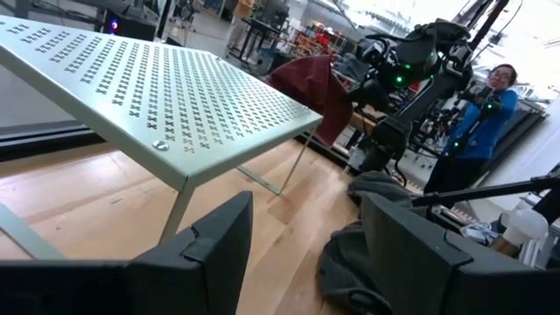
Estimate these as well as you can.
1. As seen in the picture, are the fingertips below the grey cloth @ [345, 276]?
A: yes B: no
B
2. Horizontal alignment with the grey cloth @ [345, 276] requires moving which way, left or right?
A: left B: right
B
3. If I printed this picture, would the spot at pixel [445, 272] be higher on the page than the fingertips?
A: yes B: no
B
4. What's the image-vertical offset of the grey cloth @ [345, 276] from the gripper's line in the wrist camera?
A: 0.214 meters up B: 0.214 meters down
B
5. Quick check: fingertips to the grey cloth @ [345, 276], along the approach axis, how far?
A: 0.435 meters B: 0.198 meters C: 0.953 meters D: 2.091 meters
B
